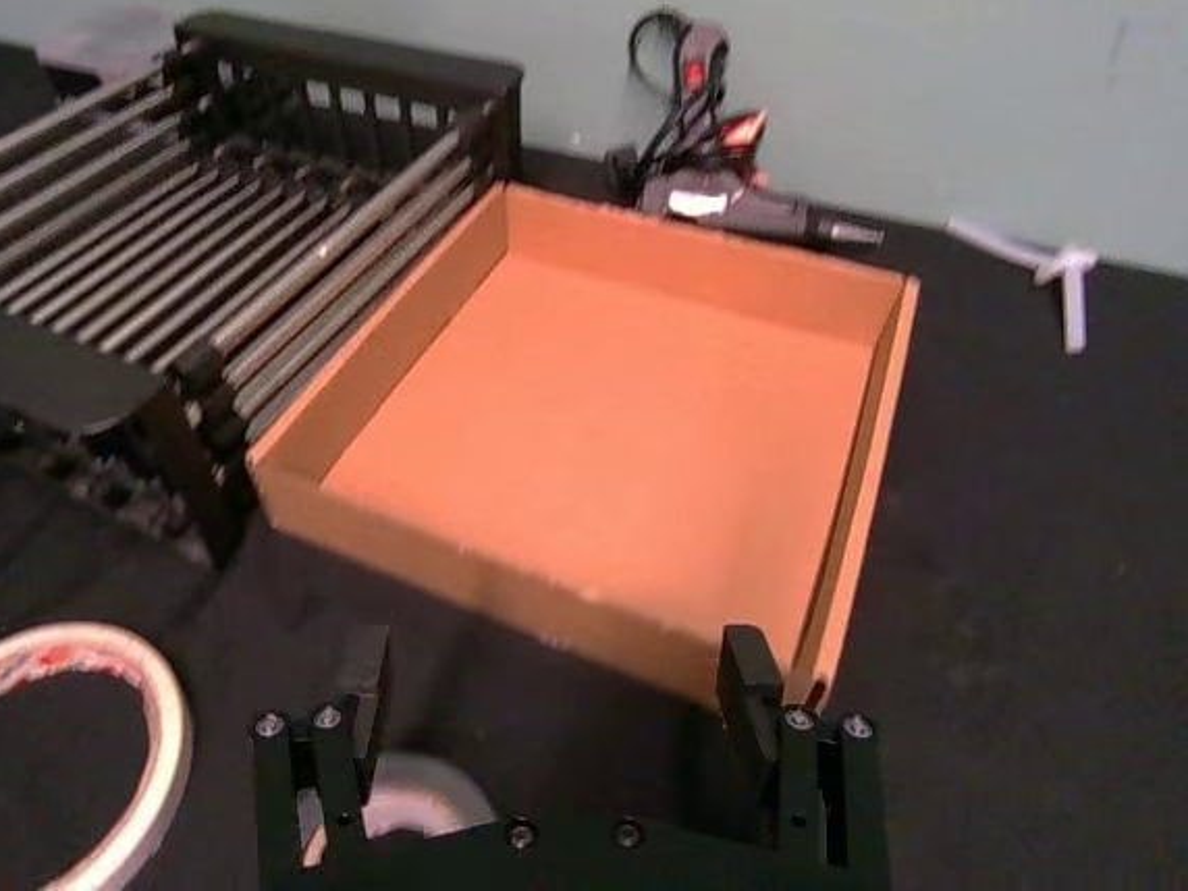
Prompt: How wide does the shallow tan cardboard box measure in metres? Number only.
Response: 0.201

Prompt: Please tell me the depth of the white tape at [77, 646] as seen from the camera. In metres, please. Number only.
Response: 0.267

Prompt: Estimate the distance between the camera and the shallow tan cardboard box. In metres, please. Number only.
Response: 0.341

